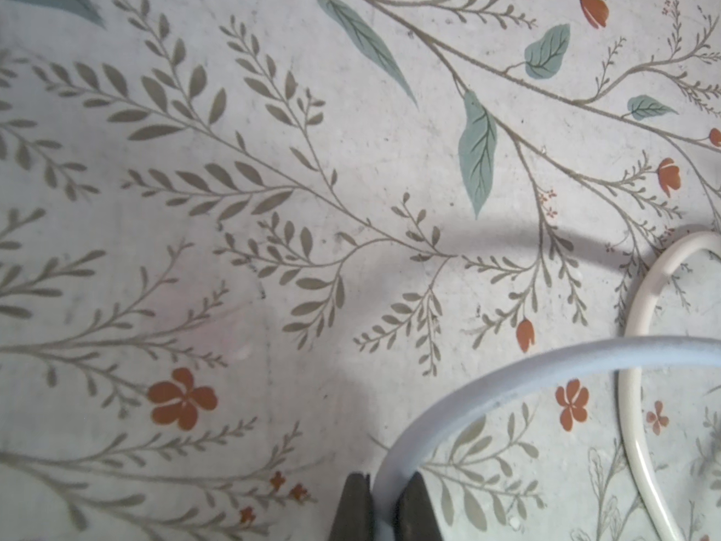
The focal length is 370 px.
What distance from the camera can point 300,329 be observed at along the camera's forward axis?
10.4 centimetres

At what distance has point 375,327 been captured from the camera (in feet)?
0.358

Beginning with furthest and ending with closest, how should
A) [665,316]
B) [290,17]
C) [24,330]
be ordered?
[665,316]
[290,17]
[24,330]

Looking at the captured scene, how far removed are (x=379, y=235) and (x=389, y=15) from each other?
6.8cm

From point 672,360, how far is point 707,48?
0.145 meters

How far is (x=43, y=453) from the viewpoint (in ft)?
0.292

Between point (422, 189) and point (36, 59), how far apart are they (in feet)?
0.335

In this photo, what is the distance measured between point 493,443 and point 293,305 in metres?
0.076

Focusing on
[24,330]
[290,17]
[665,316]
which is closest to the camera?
[24,330]

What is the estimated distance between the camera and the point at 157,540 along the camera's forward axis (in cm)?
9.1

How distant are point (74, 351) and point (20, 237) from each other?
28 mm

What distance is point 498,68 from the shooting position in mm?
130

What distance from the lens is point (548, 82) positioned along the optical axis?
135 mm

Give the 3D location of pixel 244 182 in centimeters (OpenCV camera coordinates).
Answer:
(-3.1, -2.2, 10.5)

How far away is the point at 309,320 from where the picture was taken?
105mm

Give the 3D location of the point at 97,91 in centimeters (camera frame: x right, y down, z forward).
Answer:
(-6.5, -4.2, 10.0)

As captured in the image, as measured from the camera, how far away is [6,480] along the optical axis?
87 mm

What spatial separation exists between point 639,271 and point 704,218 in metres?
0.048

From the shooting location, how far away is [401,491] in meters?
0.084

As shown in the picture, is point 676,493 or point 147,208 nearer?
point 147,208

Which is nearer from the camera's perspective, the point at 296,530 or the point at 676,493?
the point at 296,530

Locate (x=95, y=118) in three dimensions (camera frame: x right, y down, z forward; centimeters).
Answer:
(-6.5, -3.5, 9.9)

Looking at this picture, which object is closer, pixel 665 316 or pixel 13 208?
pixel 13 208
